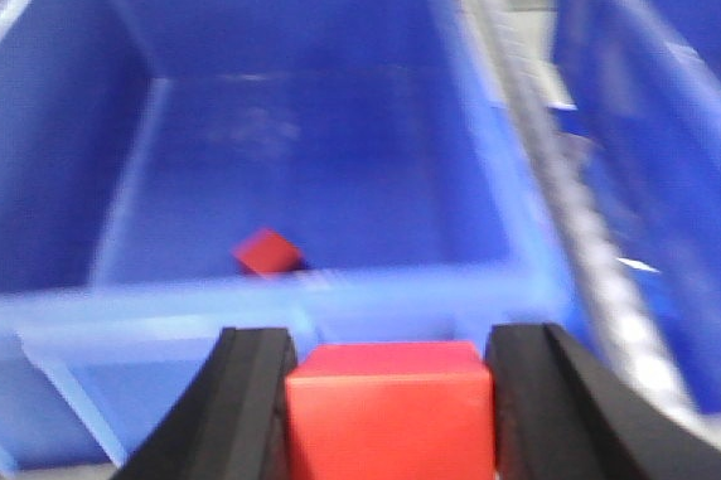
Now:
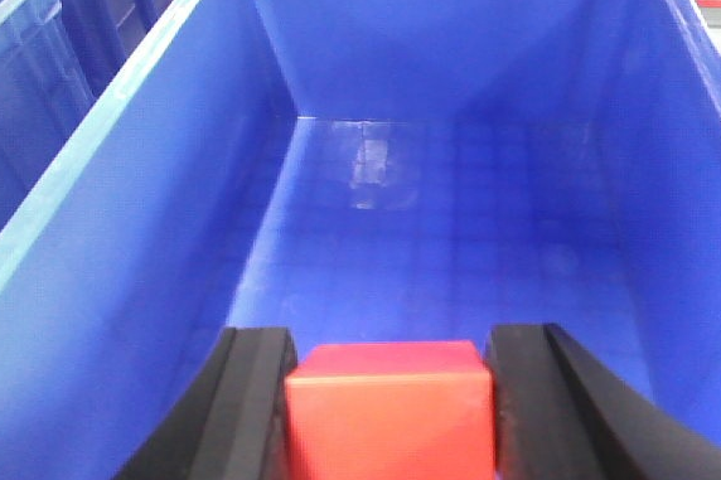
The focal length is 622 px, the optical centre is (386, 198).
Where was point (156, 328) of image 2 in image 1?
[33, 235]
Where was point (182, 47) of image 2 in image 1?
[32, 10]
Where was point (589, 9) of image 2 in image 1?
out of view
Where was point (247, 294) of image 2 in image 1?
[114, 215]
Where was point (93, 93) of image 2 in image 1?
out of view
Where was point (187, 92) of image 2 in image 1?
[40, 48]
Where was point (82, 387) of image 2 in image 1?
out of view
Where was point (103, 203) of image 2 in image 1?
out of view
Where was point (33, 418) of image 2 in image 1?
out of view
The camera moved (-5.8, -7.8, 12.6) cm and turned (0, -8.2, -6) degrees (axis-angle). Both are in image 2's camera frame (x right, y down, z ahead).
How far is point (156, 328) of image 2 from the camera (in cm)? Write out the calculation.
Same point in image 1: (33, 235)
Lens distortion: small
Corrected for the turn = (33, 235) rotated by (0, 8.2, 6) degrees = (141, 202)
Disparity in y = 202 - 328 = -126 px
Pixels from centre = 202 - 198 = 4 px
Depth = (focal length · move down - pixels from centre · move ahead) / disparity = (622 · (-7.8) - 4 · 12.6) / (-126) = (-4851.6 - 50.4) / (-126) = -4902 / (-126) = 38.9 cm
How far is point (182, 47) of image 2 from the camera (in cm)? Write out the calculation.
Same point in image 1: (32, 10)
Lens distortion: small
Corrected for the turn = (32, 10) rotated by (0, 8.2, 6) degrees = (161, -7)
Disparity in y = -7 - 47 = -54 px
Pixels from centre = -7 - 198 = -205 px
Depth = (focal length · move down - pixels from centre · move ahead) / disparity = (622 · (-7.8) - (-205) · 12.6) / (-54) = (-4851.6 - (-2583)) / (-54) = -2268.6 / (-54) = 42.0 cm
